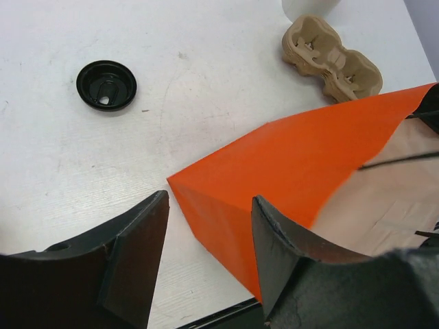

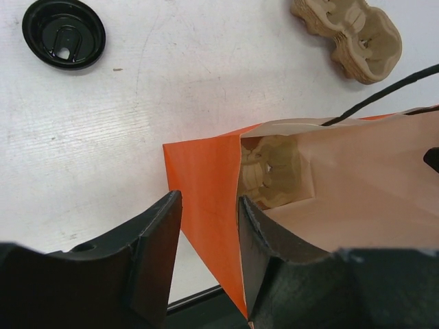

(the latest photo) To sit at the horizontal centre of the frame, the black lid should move right.
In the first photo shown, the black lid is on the left.
